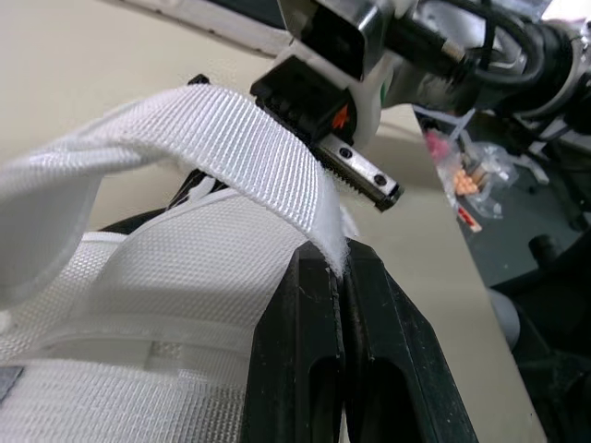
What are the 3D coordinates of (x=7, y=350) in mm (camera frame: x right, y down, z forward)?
(-77, 34, 95)

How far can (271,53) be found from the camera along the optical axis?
1.073 ft

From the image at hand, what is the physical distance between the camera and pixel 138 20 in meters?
0.30

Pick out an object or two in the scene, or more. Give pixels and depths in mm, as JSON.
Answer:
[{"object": "white woven strap", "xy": [231, 138], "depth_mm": 71}]

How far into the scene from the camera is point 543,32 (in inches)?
9.30

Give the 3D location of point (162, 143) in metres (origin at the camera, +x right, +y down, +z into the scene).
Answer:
(-0.023, -0.013, 0.063)

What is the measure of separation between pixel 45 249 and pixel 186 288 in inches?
1.46

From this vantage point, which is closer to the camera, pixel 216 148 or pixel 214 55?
pixel 216 148

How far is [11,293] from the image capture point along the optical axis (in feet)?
0.29

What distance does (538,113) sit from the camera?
0.886 ft

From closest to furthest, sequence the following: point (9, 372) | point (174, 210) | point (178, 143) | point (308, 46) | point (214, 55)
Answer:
point (178, 143) → point (9, 372) → point (174, 210) → point (308, 46) → point (214, 55)

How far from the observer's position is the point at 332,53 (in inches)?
5.61

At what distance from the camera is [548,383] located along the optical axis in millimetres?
272

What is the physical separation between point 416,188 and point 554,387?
180 mm

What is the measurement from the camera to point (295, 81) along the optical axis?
0.16m

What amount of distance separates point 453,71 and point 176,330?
0.12 meters

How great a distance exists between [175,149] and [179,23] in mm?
313

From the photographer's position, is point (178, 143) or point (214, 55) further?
point (214, 55)
